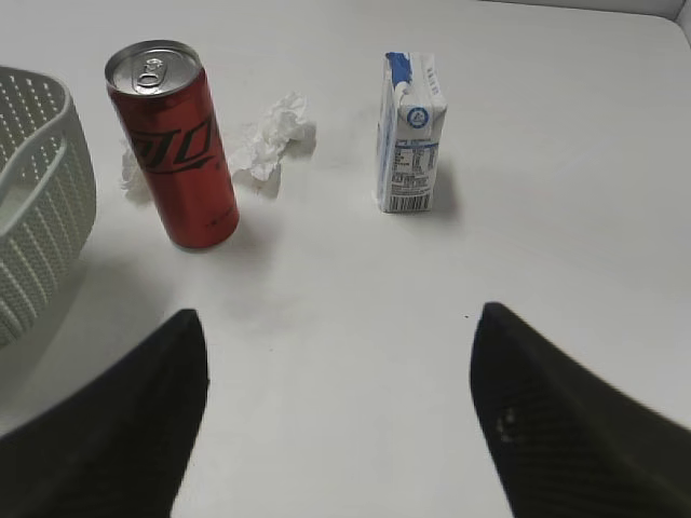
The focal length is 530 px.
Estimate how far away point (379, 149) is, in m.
0.41
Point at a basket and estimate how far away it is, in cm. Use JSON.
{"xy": [46, 191], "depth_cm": 27.8}
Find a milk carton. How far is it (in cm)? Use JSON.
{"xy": [414, 103], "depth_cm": 34.3}
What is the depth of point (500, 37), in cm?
58.1
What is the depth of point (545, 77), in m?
0.54
